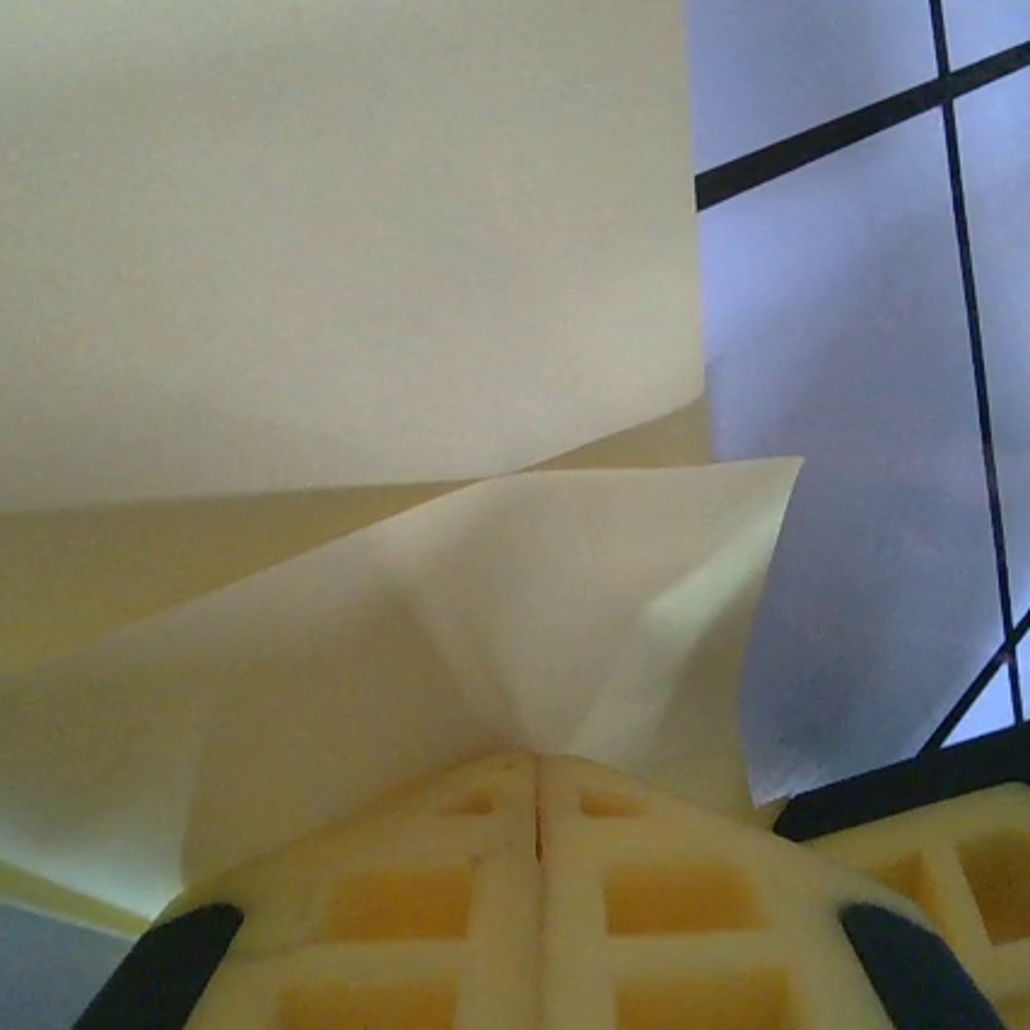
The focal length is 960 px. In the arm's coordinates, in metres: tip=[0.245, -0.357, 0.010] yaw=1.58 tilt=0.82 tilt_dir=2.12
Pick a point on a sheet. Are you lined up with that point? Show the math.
Sheet: at (469, 597)
Spot straight below the gripper: (510, 797)
Offset right in the picture ≈ -0.006 m
Offset up in the picture ≈ 0.021 m
Picture right, in the arm's axes = (cos(yaw), sin(yaw)) = (cos(1.58), sin(1.58)) = (-0.009, 1.000)
Picture up, in the arm's axes = (-sin(yaw), cos(yaw)) = (-1.000, -0.009)
Move = offset right * picture right + offset up * picture up = -0.006 * (-0.009, 1.000) + 0.021 * (-1.000, -0.009) = (-0.021, -0.006) m
New position = tip + move = (0.245, -0.357) + (-0.021, -0.006) = (0.224, -0.363) m
Distance to move = sqrt((-0.021)^2 + (-0.006)^2) = 0.022 m
Lined up (within 0.02 m)? 0.022 >= 0.02, so no
